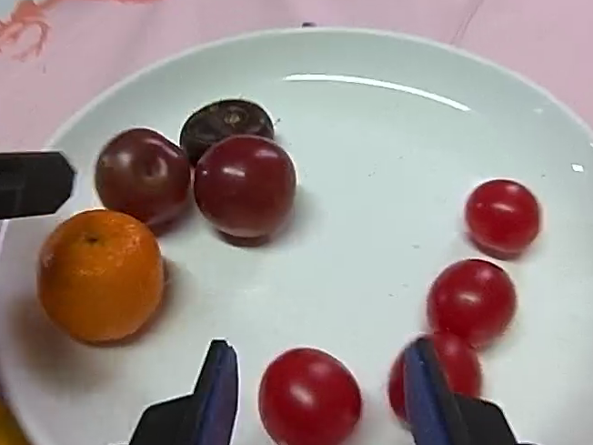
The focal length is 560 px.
Suppose the red tomato near 309,399 were placed in the dark brown fruit near 223,119's spot. Would it appear smaller in the camera image than it does now?
yes
If a horizontal line sweeps up the photo from its bottom edge, which would it touch first, the dark brown fruit near 223,119 or the red tomato near 309,399?
the red tomato
